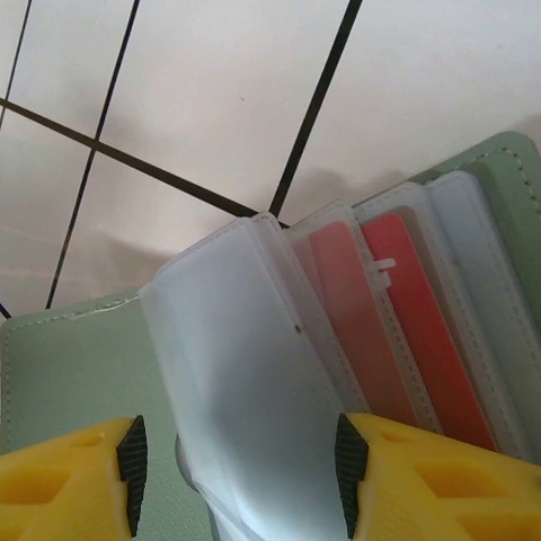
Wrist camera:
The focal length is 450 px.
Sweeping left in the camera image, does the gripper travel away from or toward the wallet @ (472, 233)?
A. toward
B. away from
B

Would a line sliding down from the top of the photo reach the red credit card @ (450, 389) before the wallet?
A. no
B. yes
A

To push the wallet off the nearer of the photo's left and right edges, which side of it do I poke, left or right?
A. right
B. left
B

